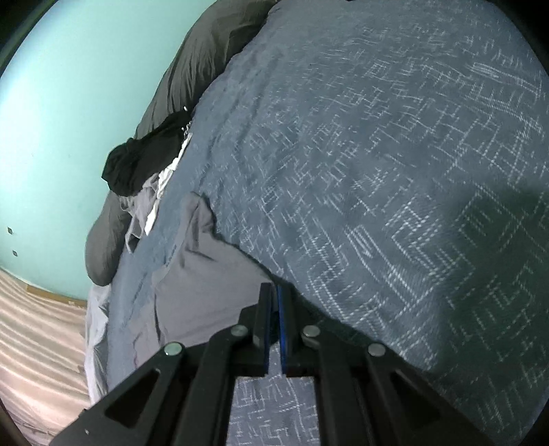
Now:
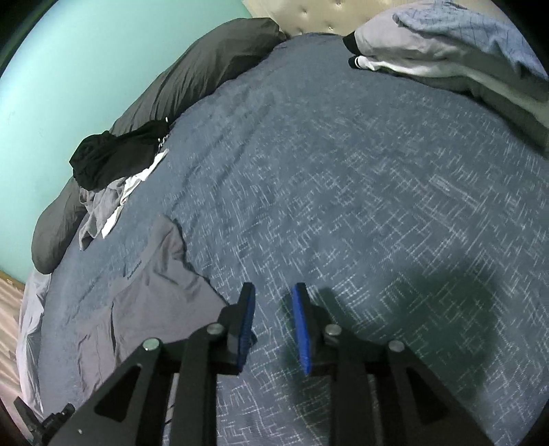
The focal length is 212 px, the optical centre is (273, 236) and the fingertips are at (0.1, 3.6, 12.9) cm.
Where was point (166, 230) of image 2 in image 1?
[194, 206]
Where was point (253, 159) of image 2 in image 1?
[269, 107]
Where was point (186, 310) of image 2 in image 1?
[221, 285]
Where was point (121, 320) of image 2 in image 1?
[163, 311]
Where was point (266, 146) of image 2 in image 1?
[280, 91]
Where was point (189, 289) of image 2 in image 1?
[221, 261]
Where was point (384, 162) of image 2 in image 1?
[411, 61]
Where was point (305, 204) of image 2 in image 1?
[333, 131]
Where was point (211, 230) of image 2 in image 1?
[236, 191]
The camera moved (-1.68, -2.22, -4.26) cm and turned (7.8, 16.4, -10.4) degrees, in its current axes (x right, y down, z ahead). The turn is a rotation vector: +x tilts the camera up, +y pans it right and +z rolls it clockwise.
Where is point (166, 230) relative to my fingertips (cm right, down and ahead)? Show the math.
Same point in image 1: (194, 206)
Lens distortion: too large to triangulate
Depth by eye ≈ 27.3 cm
Right of the camera ≈ -15.1 cm
Down from the camera ≈ -0.8 cm
Offset = (right, down, depth) - fingertips = (-15.1, -0.8, 27.3) - (0.1, 3.6, 12.9) = (-15.2, -4.4, 14.4) cm
Would the fingertips close on that exact spot? no
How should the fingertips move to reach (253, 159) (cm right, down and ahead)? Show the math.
Same point in image 1: (269, 107)
Lens distortion: too large to triangulate
Depth by eye ≈ 27.4 cm
Right of the camera ≈ -2.8 cm
Down from the camera ≈ -10.5 cm
Offset = (right, down, depth) - fingertips = (-2.8, -10.5, 27.4) - (0.1, 3.6, 12.9) = (-2.9, -14.1, 14.5) cm
Would the fingertips close on that exact spot? no
